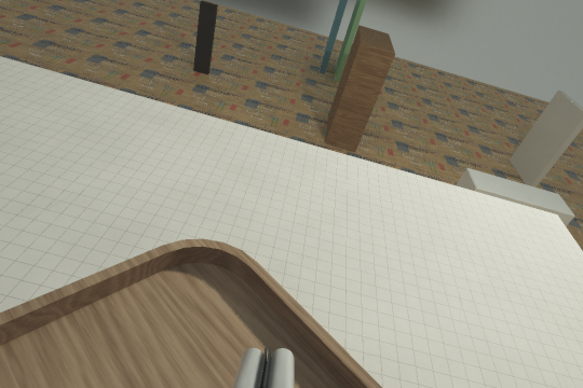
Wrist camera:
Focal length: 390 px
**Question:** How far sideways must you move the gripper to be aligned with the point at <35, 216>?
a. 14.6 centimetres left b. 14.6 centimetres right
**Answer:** a.

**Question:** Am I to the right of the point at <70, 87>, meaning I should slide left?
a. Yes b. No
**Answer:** a.

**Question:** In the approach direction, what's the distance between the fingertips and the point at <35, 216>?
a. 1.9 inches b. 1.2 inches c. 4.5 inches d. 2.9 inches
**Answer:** d.

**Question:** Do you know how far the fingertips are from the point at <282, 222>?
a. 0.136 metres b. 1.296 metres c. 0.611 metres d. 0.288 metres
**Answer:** a.

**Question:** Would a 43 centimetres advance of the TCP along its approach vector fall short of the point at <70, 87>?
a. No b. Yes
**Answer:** a.

